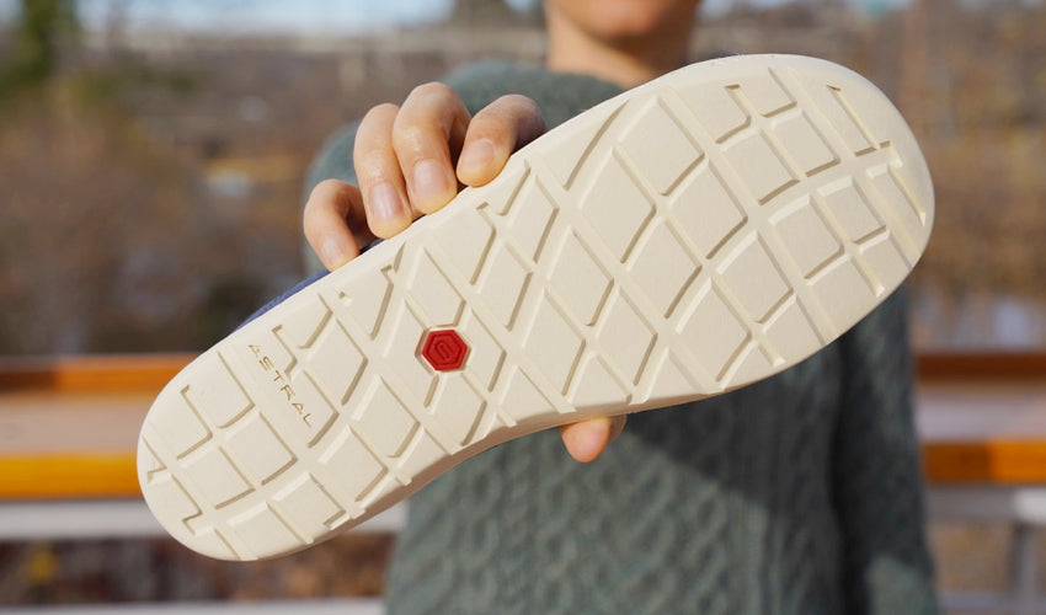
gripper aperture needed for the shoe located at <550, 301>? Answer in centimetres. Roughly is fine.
8 centimeters
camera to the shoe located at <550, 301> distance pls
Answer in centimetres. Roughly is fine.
42 centimeters
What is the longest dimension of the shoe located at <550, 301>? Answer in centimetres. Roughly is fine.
28 centimeters
